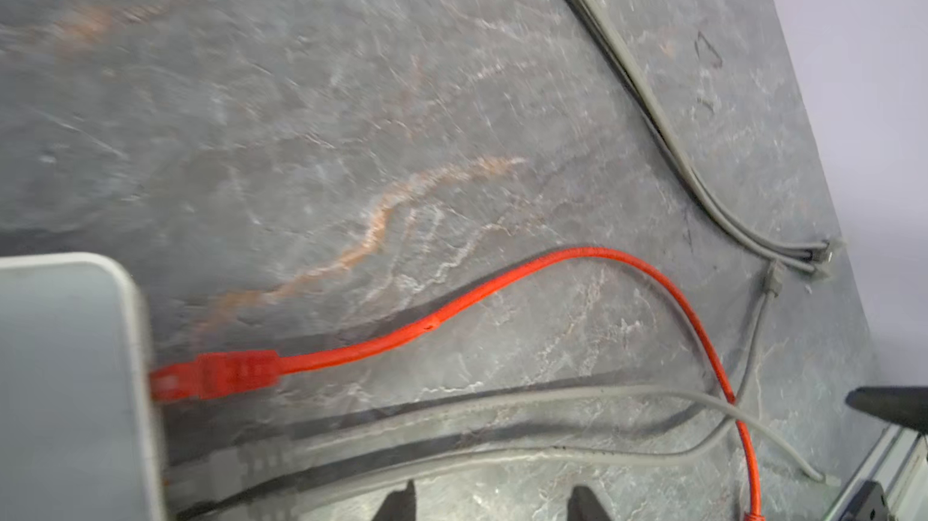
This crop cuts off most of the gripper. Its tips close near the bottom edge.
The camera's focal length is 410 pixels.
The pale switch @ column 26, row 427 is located 117 millimeters from the end effector's fingertips.
